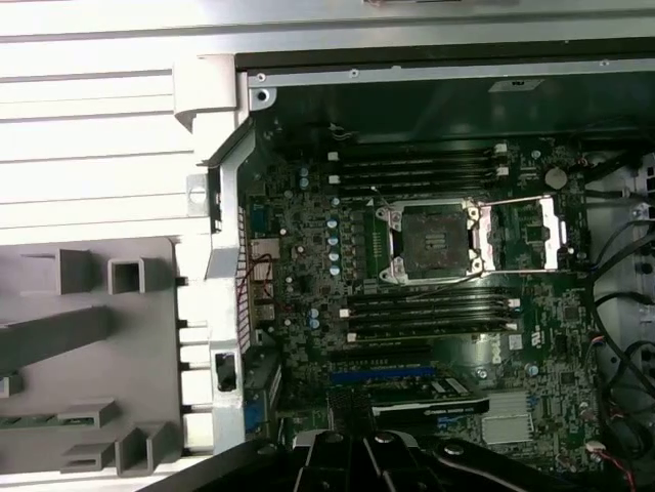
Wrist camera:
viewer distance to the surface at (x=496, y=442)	14.1 in
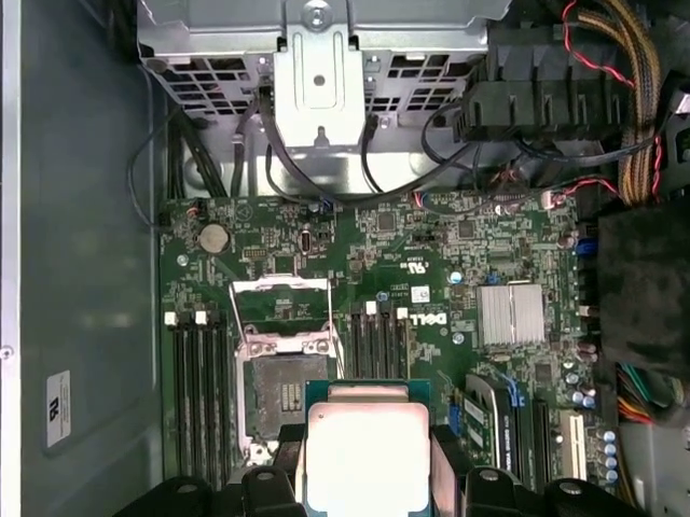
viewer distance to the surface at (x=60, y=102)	7.4 in
